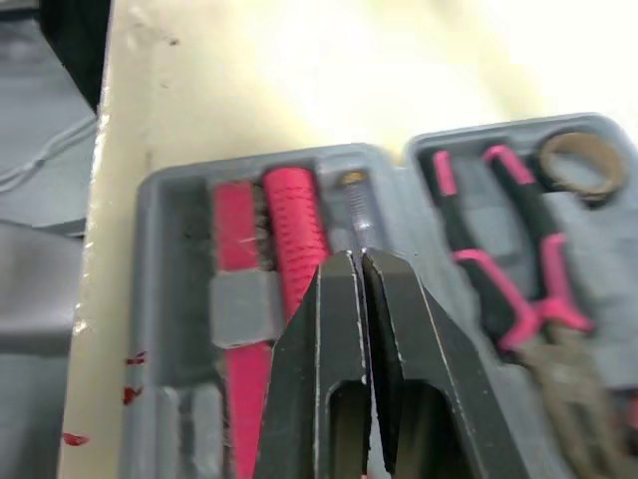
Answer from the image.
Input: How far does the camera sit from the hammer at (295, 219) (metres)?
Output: 0.170
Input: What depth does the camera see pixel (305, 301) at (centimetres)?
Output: 7.3
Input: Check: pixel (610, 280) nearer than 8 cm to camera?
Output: No
